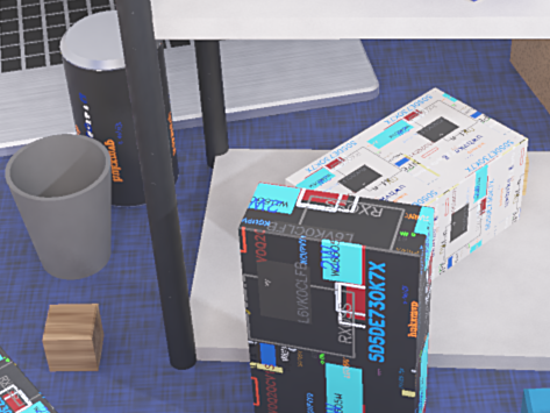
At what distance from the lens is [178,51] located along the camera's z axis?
1.013 m

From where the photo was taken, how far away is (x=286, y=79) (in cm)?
97.7

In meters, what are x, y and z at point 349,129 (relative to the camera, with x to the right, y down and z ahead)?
(0.054, -0.056, 0.946)

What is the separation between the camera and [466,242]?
2.664 feet

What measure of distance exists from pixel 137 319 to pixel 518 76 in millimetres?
364

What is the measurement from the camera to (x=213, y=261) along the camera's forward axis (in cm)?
82.9

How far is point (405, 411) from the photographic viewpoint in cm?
67.8

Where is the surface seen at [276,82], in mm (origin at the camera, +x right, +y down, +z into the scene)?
(1, -93, 975)

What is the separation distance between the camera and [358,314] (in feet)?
2.102

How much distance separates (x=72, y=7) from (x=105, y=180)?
1.026 feet

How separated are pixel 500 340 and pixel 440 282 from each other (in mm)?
59

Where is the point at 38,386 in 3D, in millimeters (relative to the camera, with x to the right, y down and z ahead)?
(-142, 108, 769)

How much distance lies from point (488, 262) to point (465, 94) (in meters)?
0.195

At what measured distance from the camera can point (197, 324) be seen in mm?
787

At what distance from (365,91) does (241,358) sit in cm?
27.2

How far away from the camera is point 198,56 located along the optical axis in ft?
2.819

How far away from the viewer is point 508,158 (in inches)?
31.39
